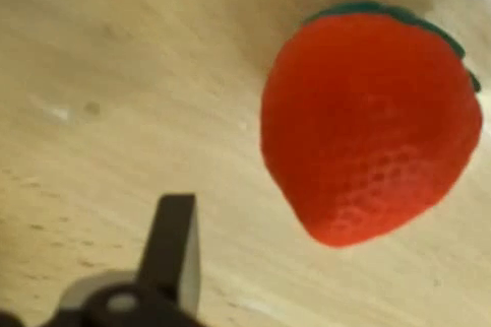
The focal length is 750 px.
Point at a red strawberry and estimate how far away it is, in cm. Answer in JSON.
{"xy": [370, 110], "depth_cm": 14.2}
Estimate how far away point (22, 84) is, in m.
0.181
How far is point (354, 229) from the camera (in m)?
0.149
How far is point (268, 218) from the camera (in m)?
0.205
